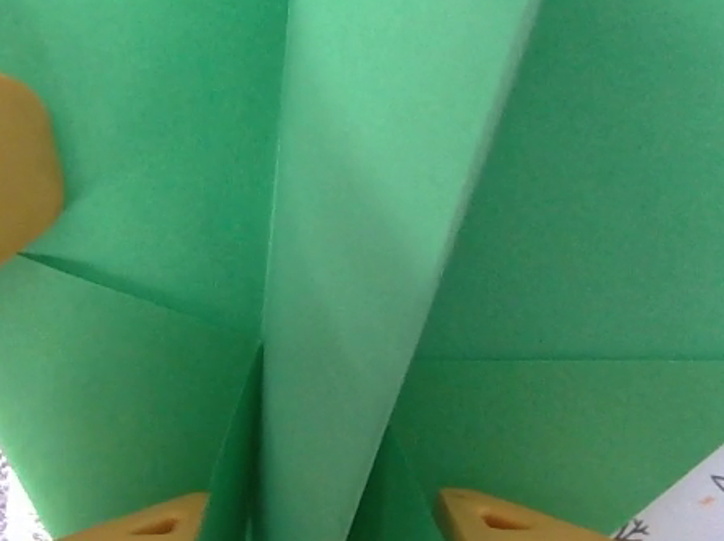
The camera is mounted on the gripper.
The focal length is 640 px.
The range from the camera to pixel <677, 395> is nine centimetres.
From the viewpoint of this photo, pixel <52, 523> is eight centimetres away.
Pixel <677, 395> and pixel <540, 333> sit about two centimetres from each other.
